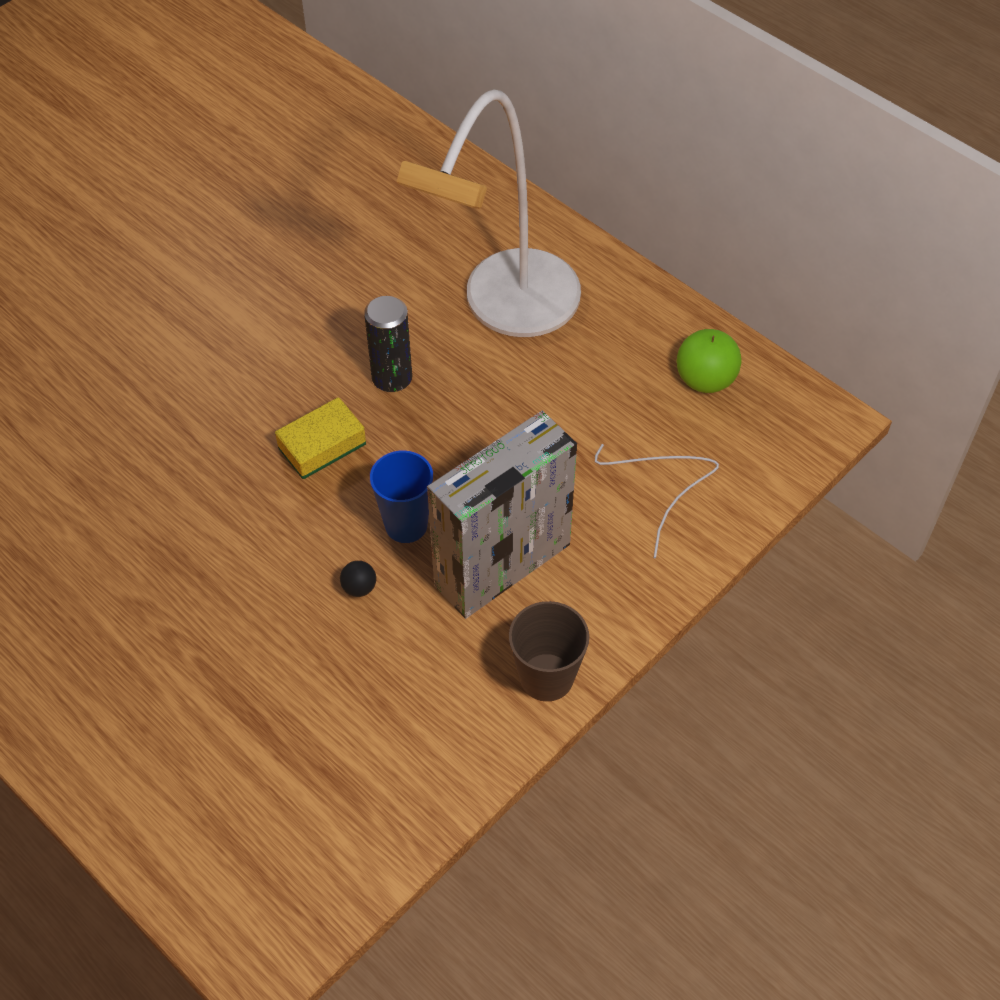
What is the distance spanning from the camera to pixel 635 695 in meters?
2.444

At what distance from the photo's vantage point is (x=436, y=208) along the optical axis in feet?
6.888

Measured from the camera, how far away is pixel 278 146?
2.172 meters

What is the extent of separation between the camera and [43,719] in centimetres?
164.9

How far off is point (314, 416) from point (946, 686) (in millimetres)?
1221

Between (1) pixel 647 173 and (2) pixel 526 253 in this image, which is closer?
(2) pixel 526 253

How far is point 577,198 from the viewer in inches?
103.96

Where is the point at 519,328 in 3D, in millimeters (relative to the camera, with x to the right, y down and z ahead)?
(26, -227, 1950)

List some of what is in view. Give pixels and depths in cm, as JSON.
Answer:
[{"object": "box", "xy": [502, 513], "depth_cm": 160.1}]

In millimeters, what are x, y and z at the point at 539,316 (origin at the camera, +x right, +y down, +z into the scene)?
(52, -244, 1961)

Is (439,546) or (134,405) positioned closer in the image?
(439,546)

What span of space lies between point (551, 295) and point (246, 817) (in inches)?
31.82

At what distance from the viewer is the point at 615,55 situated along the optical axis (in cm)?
232.9

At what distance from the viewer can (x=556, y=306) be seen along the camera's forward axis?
1971 millimetres

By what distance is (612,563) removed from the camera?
1.764 m

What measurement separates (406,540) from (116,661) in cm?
36.4

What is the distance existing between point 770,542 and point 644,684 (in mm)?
721

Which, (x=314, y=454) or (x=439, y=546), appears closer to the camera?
(x=439, y=546)
